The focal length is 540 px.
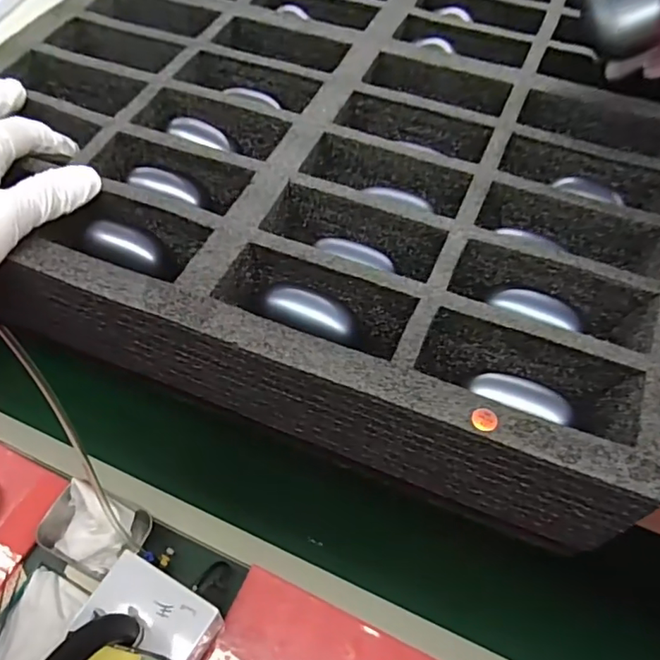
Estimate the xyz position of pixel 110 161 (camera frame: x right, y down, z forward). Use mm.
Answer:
(-132, -96, 330)

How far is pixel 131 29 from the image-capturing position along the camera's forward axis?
405mm

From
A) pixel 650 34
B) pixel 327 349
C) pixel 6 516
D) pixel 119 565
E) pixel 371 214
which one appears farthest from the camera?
pixel 6 516

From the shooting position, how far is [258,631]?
2.063ft

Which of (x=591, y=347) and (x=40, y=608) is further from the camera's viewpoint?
(x=40, y=608)

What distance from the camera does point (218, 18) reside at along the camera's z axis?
42.0 centimetres

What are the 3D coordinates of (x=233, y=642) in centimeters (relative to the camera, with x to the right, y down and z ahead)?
(-12.3, 39.4, 61.9)

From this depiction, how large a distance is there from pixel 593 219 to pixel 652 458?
0.147 m

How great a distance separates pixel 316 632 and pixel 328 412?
1.665 feet

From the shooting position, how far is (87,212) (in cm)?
30.0

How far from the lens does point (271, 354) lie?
0.779ft

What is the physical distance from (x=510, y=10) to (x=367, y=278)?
300mm

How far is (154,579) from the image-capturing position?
573mm

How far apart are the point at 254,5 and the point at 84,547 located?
0.623 metres

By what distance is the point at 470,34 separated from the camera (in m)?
0.441

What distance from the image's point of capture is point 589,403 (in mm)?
281

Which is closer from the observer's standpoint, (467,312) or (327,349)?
(327,349)

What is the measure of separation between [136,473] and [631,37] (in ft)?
2.269

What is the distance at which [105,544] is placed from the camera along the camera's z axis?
65.8cm

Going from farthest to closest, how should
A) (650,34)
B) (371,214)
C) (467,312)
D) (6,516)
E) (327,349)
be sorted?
(6,516) > (650,34) > (371,214) > (467,312) > (327,349)

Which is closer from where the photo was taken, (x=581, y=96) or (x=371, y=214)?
(x=371, y=214)

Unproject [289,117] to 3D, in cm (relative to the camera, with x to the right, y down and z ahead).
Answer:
(-2.8, -12.1, 34.8)

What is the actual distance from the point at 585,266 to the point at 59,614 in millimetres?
665
